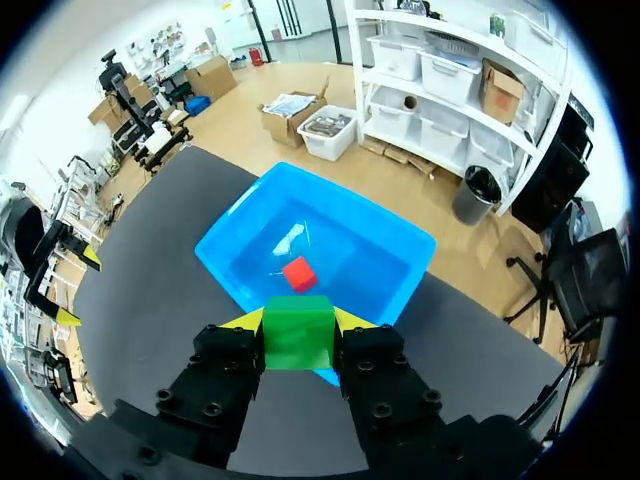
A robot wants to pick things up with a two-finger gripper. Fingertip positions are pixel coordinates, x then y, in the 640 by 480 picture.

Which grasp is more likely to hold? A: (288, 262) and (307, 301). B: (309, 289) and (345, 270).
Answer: A

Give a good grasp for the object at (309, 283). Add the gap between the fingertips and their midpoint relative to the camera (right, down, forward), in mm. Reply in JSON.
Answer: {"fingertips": [[285, 289], [319, 267]], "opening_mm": 51, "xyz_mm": [-7, 56, 258]}

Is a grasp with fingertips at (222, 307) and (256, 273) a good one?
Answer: Yes

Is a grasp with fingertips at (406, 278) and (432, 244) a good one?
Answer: No

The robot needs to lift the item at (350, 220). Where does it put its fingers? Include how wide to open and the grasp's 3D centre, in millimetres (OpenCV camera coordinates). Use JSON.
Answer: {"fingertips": [[252, 323], [271, 301]], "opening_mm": 33, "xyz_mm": [-50, 85, 213]}

